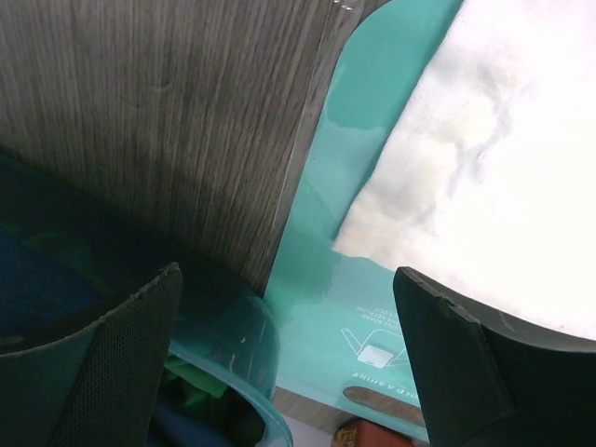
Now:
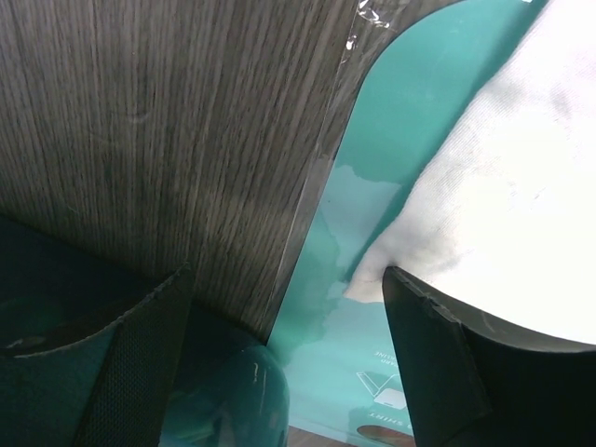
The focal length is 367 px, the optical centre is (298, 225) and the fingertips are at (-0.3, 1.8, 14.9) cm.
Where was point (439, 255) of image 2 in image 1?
[408, 212]
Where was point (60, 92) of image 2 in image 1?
[102, 65]
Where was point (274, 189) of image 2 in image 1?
[269, 150]
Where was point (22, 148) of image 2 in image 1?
[66, 113]
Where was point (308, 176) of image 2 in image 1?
[296, 138]
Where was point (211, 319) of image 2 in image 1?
[215, 271]
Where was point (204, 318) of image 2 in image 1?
[208, 269]
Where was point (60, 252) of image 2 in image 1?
[90, 206]
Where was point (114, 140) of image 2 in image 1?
[141, 106]
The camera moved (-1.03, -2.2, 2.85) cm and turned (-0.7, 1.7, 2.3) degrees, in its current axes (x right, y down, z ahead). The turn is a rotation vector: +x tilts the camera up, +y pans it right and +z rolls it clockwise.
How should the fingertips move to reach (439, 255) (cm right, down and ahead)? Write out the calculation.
Same point in image 1: (408, 212)
Lens distortion: small
With the camera's turn undone = (408, 212) rotated by (0.7, -1.7, -2.3) degrees = (396, 203)
Disparity in y = 203 - 255 = -52 px
Pixels from centre = 203 - 225 = -22 px
Depth = (focal length * move down - pixels from centre * move ahead) / disparity = (367 * (-2.2) - (-22) * 2.85) / (-52) = (-807.4 - (-62.7)) / (-52) = -744.7 / (-52) = 14.3 cm
Right of the camera = (x - centre x) * depth / focal length = (439 - 298) * 14.3 / 367 = 5.5 cm
Down from the camera = (y - centre y) * depth / focal length = (255 - 225) * 14.3 / 367 = 1.2 cm
Offset = (right, down, depth) - fingertips = (5.5, 1.2, 14.3) - (-0.3, 1.8, 14.9) = (5.8, -0.6, -0.6) cm
Between the fingers? no
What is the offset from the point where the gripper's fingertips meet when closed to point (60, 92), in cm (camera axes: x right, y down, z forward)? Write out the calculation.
Same point in image 1: (102, 65)
Lens distortion: small
With the camera's turn undone = (102, 65) rotated by (0.7, -1.7, -2.3) degrees = (80, 65)
Disparity in y = 65 - 92 = -27 px
Pixels from centre = 65 - 225 = -160 px
Depth = (focal length * move down - pixels from centre * move ahead) / disparity = (367 * (-2.2) - (-160) * 2.85) / (-27) = (-807.4 - (-456)) / (-27) = -351.4 / (-27) = 13.0 cm
Right of the camera ~ -8.6 cm
Down from the camera ~ -4.8 cm
Offset = (right, down, depth) - fingertips = (-8.6, -4.8, 13.0) - (-0.3, 1.8, 14.9) = (-8.3, -6.6, -1.9) cm
Between the fingers? no
